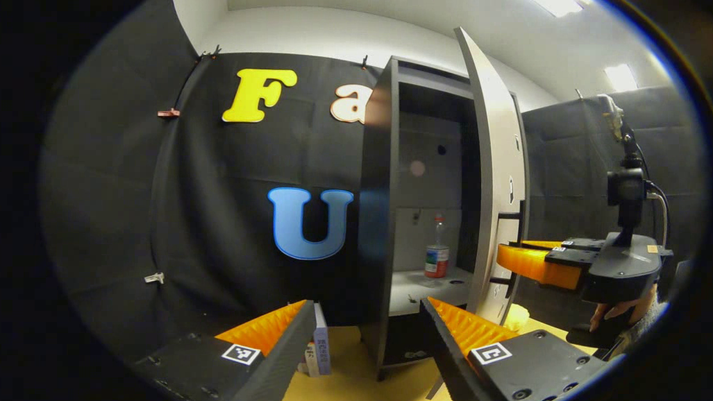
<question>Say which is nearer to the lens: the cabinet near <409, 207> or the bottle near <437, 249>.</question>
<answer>The bottle, it seems.</answer>
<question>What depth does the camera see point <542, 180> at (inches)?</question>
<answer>Maybe 41.3 inches.</answer>
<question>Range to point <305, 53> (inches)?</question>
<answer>Close to 33.9 inches.</answer>
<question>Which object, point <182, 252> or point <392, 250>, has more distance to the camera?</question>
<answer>That's point <182, 252>.</answer>
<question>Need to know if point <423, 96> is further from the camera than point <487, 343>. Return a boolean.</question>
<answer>True</answer>
